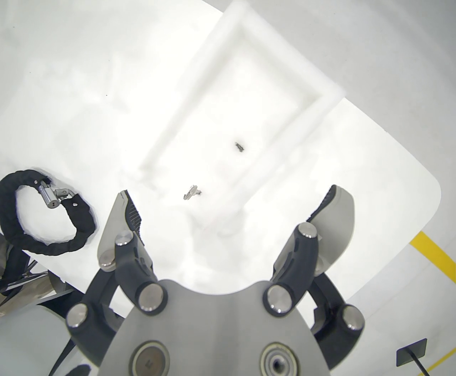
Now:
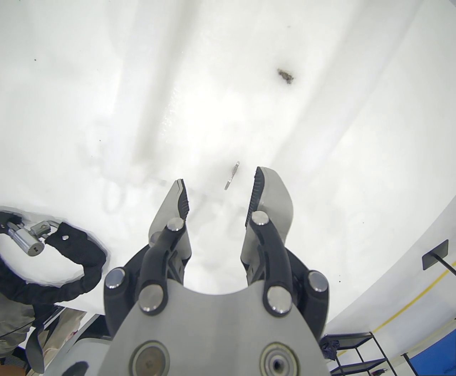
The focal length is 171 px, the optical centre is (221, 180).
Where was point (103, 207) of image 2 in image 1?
[109, 192]
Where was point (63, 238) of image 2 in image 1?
[73, 204]
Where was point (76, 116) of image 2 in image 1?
[117, 133]
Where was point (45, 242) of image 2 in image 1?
[61, 202]
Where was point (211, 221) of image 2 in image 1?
[176, 225]
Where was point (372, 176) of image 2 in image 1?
hidden
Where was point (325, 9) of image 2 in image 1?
[267, 118]
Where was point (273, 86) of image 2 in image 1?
[231, 150]
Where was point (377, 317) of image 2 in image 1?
out of view
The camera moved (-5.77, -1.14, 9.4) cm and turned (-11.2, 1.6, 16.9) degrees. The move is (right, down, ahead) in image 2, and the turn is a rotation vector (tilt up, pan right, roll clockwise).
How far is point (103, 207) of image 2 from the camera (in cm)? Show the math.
Match in image 1: (109, 192)
Lens distortion: small
Corrected for the turn = (109, 192) rotated by (11.2, -1.6, -16.9) degrees = (107, 192)
Parallax in y = 192 - 207 = -15 px
Pixels from centre = 192 - 180 = 12 px
Depth = (focal length × move down - pixels from centre × move ahead) / parallax = (171 × (-1.14) - 12 × 9.4) / (-15) = (-194.94 - 112.8) / (-15) = -307.74 / (-15) = 20.5 cm
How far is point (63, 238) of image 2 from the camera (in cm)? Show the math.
Match in image 1: (73, 204)
Lens distortion: too large to triangulate
Depth ≈ 20.5 cm
